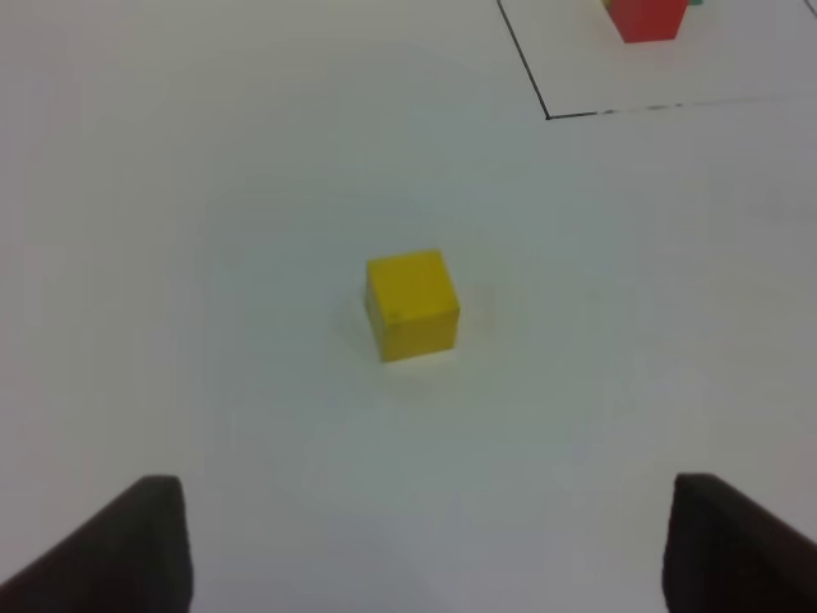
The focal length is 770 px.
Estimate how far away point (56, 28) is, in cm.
55.9
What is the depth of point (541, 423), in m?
0.394
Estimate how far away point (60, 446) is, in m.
0.377
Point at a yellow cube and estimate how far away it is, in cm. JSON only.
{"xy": [412, 307], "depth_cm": 38.4}
